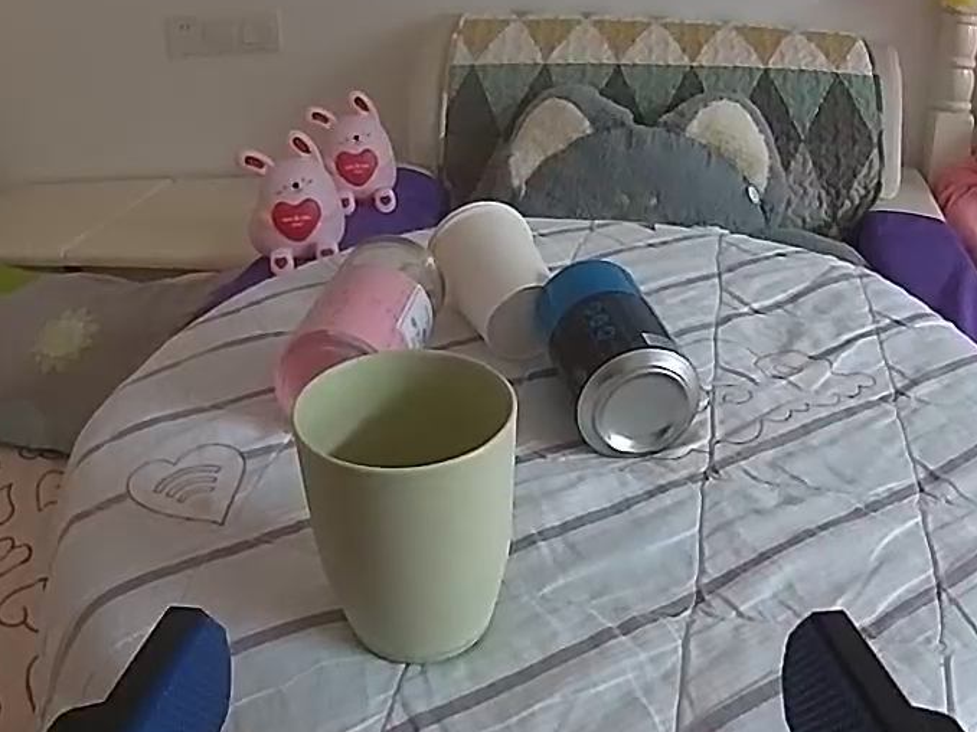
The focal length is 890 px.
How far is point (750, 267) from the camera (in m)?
0.649
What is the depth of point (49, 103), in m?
1.727
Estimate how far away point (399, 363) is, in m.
0.338
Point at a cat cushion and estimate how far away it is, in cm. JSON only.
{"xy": [633, 150], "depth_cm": 115.6}
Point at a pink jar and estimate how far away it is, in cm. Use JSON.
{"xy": [362, 323], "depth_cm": 45.1}
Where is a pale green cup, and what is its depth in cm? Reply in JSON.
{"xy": [405, 506], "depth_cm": 28.7}
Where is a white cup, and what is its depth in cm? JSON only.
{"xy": [496, 265], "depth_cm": 53.8}
